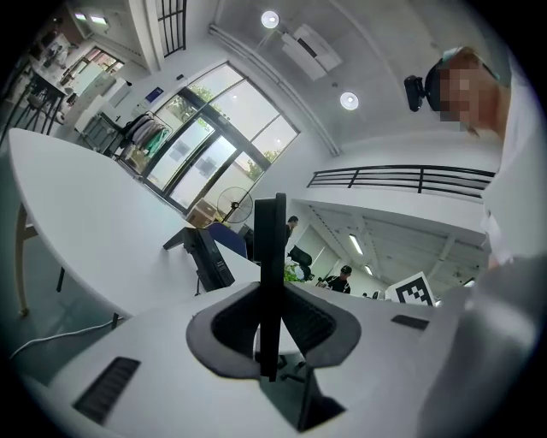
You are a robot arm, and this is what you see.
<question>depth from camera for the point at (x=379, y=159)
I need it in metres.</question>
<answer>The camera is 2.526 metres from the point at (x=379, y=159).</answer>
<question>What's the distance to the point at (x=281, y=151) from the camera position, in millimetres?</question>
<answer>Approximately 3825 millimetres.</answer>
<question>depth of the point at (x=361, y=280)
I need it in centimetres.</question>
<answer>482.6 centimetres.</answer>
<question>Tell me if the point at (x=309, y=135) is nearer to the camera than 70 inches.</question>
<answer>No</answer>
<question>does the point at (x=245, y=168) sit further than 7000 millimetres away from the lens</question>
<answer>No</answer>
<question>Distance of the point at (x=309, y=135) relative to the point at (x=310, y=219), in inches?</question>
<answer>About 115.0 inches apart.</answer>
